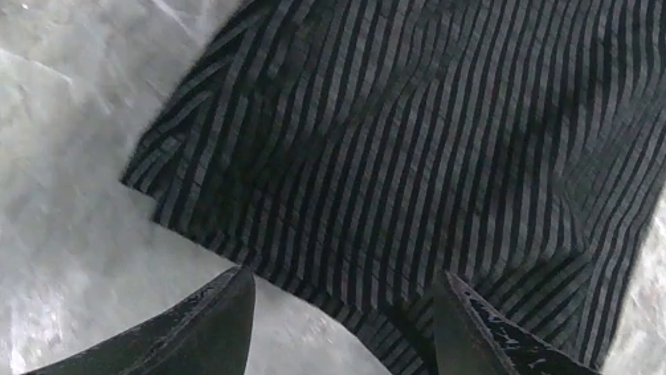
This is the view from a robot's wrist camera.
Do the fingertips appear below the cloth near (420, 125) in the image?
Yes.
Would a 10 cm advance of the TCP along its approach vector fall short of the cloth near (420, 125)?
No.
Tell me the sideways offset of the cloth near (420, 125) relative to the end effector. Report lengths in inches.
Right 0.9 in.
